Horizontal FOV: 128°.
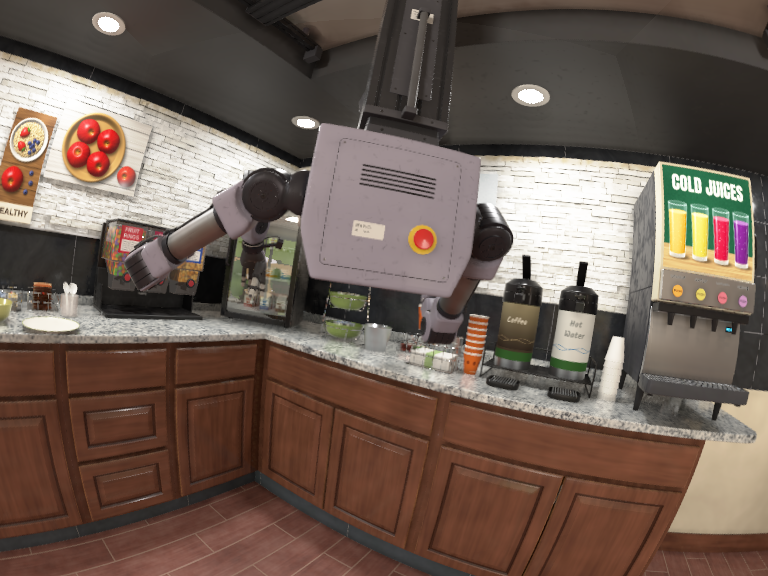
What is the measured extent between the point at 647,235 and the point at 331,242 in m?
1.23

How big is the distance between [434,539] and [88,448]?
139.2 centimetres

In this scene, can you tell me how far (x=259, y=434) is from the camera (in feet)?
5.39

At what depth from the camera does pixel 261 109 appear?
165.7cm

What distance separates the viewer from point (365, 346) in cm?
159.5

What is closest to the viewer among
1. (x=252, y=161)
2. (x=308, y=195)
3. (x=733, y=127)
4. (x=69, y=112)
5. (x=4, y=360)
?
(x=308, y=195)

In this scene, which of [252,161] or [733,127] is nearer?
[733,127]

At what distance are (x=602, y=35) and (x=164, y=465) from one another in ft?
7.61

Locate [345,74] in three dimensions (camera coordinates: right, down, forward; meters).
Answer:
(-0.166, -0.921, 1.278)

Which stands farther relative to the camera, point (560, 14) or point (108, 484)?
point (108, 484)

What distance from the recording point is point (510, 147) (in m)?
1.69

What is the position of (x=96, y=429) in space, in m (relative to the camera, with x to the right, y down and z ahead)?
(-1.054, 0.519, 0.870)

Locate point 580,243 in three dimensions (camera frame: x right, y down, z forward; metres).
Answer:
(0.965, -0.218, 1.487)

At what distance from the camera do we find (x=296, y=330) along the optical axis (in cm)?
181.7

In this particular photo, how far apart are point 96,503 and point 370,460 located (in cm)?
118.2

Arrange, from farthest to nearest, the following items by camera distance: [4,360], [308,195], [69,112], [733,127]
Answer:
[69,112]
[733,127]
[4,360]
[308,195]

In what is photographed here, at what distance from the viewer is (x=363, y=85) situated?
135.8cm

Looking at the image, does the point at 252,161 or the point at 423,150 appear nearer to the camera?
the point at 423,150

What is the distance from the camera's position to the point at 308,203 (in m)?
0.51

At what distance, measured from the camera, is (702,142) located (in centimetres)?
100.2

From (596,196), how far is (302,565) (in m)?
2.19

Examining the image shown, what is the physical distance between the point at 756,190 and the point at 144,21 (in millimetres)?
2921

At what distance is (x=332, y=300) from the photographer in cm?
173.4
